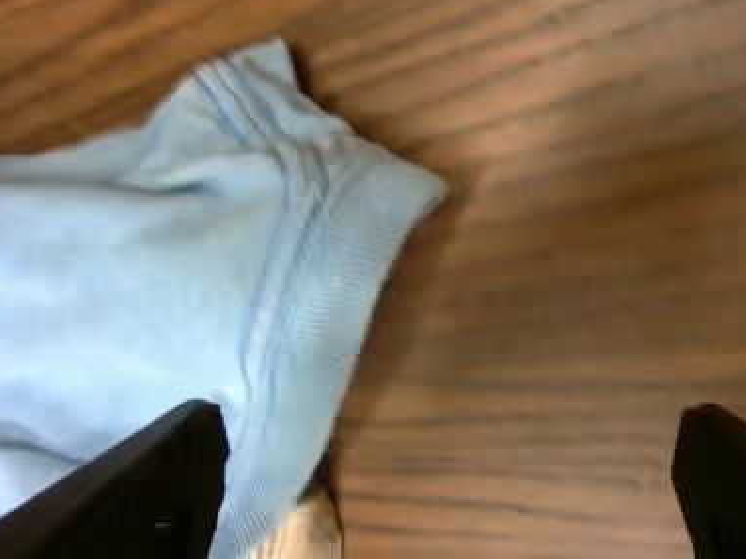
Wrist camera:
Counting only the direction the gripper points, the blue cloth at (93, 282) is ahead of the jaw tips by 7.0 cm.
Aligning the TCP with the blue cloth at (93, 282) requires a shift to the left.
